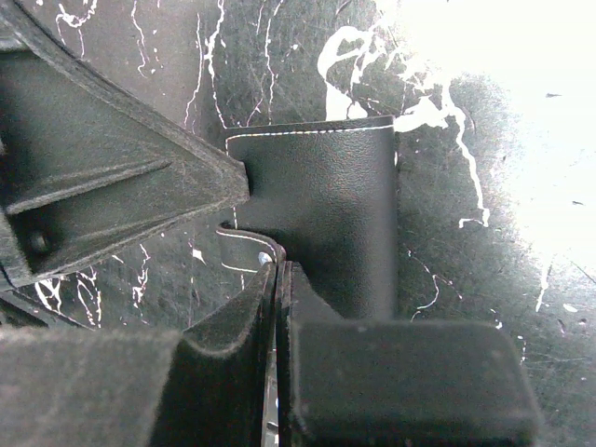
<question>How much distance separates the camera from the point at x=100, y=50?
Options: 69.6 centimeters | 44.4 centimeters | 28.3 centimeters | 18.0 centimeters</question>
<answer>18.0 centimeters</answer>
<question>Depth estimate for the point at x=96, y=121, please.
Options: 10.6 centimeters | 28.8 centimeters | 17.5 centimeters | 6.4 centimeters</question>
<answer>10.6 centimeters</answer>
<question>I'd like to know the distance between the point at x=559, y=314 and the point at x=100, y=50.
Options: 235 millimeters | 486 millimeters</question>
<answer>235 millimeters</answer>
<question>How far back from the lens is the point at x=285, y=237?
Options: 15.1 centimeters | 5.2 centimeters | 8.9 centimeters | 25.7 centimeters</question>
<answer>15.1 centimeters</answer>
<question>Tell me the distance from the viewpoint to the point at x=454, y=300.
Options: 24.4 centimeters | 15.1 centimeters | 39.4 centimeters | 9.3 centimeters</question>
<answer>15.1 centimeters</answer>
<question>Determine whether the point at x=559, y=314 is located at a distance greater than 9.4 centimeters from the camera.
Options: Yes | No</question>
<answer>Yes</answer>
